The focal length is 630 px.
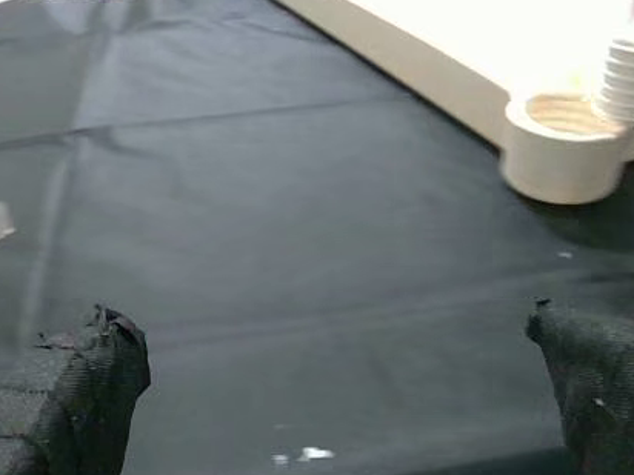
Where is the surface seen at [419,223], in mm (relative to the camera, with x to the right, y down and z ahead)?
(46, -6, 288)

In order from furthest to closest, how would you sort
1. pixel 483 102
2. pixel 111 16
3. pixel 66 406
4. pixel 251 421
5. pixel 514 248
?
pixel 111 16 > pixel 483 102 > pixel 514 248 > pixel 251 421 > pixel 66 406

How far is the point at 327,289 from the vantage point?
0.826ft

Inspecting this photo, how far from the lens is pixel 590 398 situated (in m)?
0.09

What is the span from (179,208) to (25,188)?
0.303 ft

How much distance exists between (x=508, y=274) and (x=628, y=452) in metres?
0.18

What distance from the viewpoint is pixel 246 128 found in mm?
376

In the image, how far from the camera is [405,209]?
0.977 ft

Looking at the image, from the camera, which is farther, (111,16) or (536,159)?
(111,16)

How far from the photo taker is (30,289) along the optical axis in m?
0.26

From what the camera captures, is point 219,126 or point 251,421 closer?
point 251,421

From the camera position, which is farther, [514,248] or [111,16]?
[111,16]

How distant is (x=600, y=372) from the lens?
0.09 metres

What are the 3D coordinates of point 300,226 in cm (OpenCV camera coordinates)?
(-0.8, -0.5, 29.0)

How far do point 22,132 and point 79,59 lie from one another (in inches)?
4.99

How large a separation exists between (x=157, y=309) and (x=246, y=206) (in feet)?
0.26

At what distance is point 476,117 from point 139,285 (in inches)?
8.22

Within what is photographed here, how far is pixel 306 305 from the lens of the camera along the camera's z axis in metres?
0.24

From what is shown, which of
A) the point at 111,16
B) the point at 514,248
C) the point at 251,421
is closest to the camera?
the point at 251,421

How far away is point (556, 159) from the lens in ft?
0.92

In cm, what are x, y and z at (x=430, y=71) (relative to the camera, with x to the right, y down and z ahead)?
(6.8, -10.1, 38.8)

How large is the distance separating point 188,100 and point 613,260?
276 millimetres

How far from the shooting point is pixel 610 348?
3.30 inches
